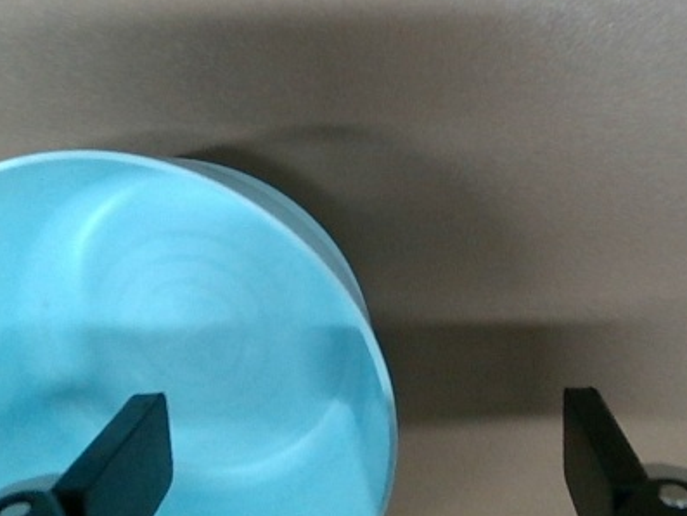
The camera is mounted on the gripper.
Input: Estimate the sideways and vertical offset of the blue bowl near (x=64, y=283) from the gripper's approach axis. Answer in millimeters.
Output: Left: 86 millimeters, up: 25 millimeters
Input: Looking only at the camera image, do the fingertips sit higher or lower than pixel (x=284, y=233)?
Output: Lower
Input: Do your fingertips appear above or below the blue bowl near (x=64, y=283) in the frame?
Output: Below
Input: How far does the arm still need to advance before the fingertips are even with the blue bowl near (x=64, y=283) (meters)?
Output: Roughly 0.025 meters
